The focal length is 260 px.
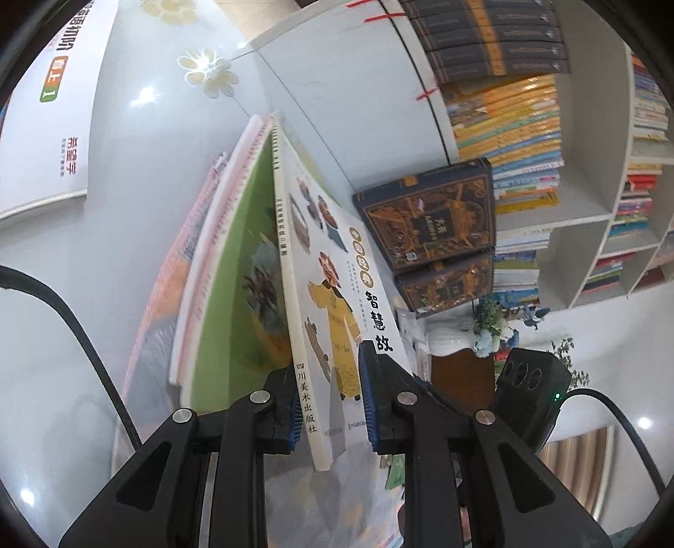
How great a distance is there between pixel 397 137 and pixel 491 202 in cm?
19.0

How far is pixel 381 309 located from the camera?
0.740 feet

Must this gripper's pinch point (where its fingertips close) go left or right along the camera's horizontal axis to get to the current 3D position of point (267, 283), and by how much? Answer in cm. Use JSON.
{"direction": "left", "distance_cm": 4.0}

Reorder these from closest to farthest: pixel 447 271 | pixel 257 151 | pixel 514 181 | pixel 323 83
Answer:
pixel 257 151, pixel 323 83, pixel 514 181, pixel 447 271

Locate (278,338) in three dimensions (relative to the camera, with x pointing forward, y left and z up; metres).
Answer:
(0.152, 0.033, -0.035)

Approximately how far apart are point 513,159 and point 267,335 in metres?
0.48

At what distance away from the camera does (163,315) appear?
118mm

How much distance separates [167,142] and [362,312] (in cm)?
19.4

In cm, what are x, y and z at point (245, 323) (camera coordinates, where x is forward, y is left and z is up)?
(13.0, 4.6, -2.2)

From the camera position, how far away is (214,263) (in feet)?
0.39

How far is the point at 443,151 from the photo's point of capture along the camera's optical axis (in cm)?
33.1

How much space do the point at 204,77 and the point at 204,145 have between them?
0.270 feet

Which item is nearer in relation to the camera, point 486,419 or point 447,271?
point 486,419

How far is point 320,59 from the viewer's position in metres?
0.24

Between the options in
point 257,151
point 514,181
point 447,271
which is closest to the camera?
point 257,151

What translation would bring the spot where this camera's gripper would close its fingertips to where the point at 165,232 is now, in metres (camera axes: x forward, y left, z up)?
(0.000, 0.101, 0.064)

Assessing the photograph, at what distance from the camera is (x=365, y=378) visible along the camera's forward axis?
0.10 m

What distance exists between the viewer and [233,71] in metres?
0.19

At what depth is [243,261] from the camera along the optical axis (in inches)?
5.34

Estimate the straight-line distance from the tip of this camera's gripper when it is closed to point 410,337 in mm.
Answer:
472

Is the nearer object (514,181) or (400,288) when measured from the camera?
(514,181)

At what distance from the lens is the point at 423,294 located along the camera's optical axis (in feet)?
1.89

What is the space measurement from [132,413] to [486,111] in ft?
1.69

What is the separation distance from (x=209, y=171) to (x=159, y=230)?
0.213 feet

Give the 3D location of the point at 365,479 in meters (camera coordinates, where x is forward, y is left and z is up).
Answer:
(0.287, -0.044, -0.280)

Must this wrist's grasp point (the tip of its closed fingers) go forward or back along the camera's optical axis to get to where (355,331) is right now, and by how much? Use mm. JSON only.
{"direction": "forward", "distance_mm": 47}

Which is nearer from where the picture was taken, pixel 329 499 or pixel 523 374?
pixel 523 374
